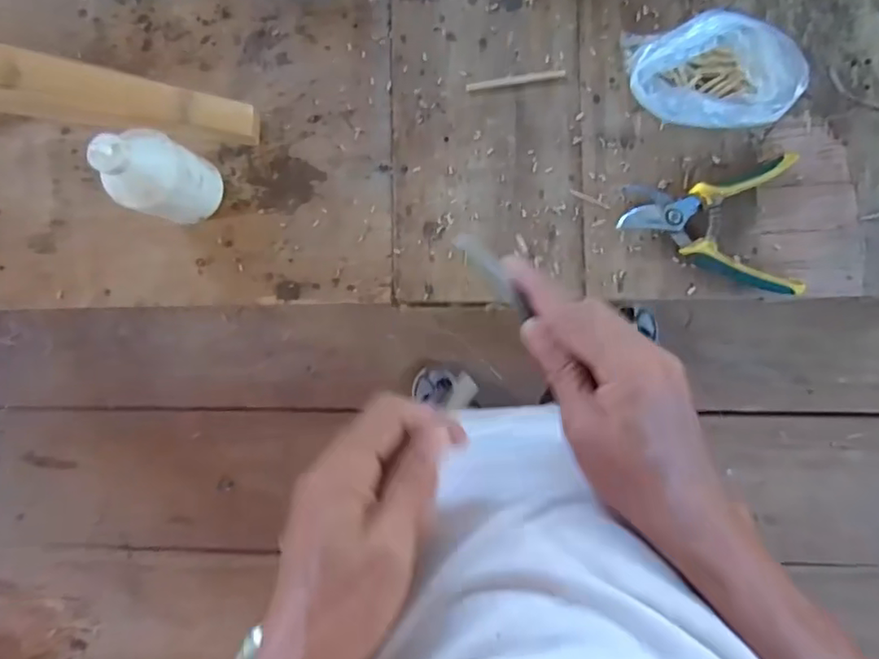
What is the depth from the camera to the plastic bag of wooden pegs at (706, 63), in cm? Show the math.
Opposite edges: (626, 72), (810, 72)
Real span parallel to the image plane ≈ 17.7 cm
Span in the image = 810 - 626 = 184 px
Focal length ≈ 600 px
Distance from the camera = focal length × real span / span in the image = 600 × 17.7 / 184 = 57.7 cm
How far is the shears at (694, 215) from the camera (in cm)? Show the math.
Opposite edges: (627, 191), (803, 292)
Real span parallel to the image plane ≈ 20.0 cm
Span in the image = √((803 - 627)² + (292 - 191)²) = 203 px
Distance from the camera = focal length × real span / span in the image = 600 × 20.0 / 203 = 59.1 cm
